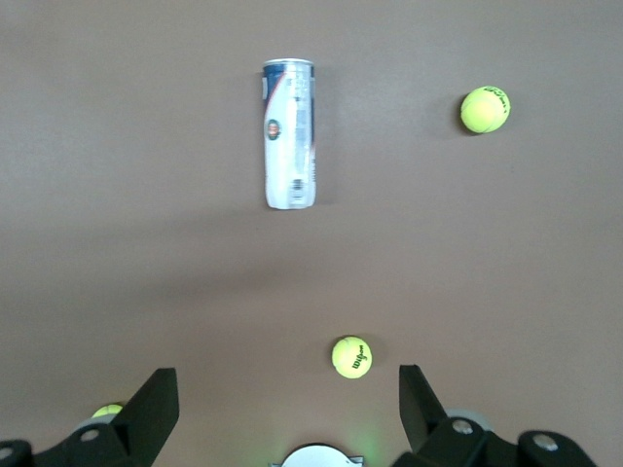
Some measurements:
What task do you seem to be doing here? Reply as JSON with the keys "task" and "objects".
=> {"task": "possibly picking up or collecting items from a flat surface", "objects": ["tennis balls", "can"]}
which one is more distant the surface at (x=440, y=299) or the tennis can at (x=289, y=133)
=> the surface at (x=440, y=299)
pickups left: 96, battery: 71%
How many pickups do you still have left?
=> I have 96 pickups left.
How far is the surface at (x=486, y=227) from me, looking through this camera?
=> approximately 0.637 meters
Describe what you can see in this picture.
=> A silver-white can with blue markings lies on a plain grey-brown surface with yellow-green tennis balls around it, and black gripper parts show along the bottom edge.
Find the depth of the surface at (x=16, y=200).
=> approximately 0.631 meters
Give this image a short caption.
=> Can and tennis balls below a gripper
